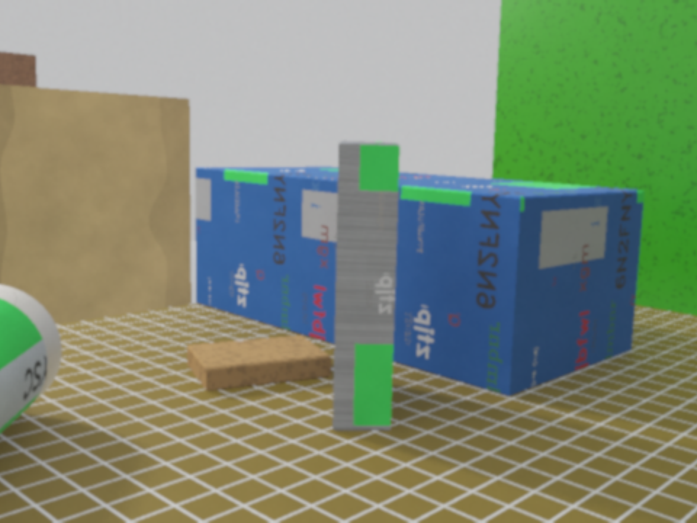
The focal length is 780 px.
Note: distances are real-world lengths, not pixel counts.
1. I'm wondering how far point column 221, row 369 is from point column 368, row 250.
92mm
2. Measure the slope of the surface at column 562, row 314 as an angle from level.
90 deg
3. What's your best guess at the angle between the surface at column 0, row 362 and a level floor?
67 deg
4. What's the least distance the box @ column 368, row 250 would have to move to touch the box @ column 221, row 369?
7mm
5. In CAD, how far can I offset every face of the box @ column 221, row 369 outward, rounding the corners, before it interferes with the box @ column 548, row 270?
24mm
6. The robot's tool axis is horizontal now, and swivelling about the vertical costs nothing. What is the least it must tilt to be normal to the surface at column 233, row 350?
90 deg
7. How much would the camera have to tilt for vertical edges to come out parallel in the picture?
9 deg
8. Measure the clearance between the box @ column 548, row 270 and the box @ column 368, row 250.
24mm
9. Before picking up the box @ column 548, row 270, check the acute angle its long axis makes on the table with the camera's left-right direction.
47 deg
